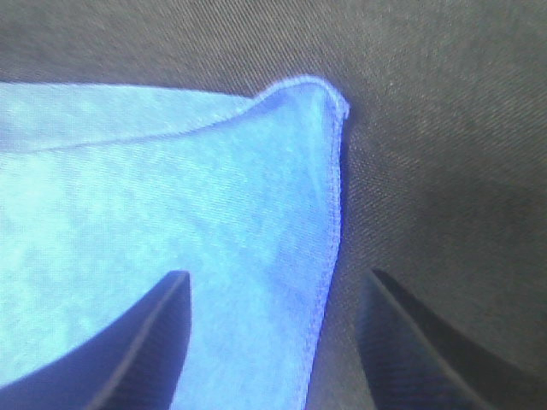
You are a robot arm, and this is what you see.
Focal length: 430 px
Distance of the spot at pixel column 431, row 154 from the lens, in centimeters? 19.3
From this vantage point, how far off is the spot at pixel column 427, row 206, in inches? 7.4
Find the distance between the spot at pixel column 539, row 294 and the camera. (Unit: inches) 7.0
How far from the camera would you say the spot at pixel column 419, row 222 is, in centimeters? 18.8
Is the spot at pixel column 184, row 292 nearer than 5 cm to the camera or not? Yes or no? No.
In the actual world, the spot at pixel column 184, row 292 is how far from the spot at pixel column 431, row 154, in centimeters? 13.1
